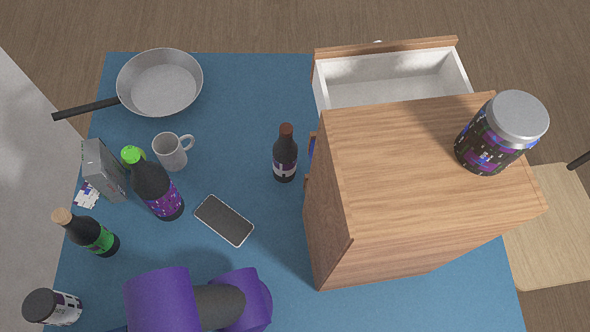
Is the bottle at (153, 186) at less than 21 inches from the camera? Return a boolean. false
how far away is the jar at (501, 132) from the camera in this shot
In inches, please. A rough figure will do. 18 inches
Hey, which is nearer the camera, the can at (51, 307) or the card at (87, 196)? the can
What's the distance to pixel (81, 205) from the camera position in inches? A rough figure will do. 39 inches
Does pixel (549, 42) sit beyond the 50 inches mark from the camera? Return a boolean. true
How much larger is the depth of pixel (147, 39) than that of pixel (74, 307) in inches? A rough figure will do. 57 inches
Of pixel (428, 64) and pixel (390, 191), which sits deeper in the scene? pixel (428, 64)
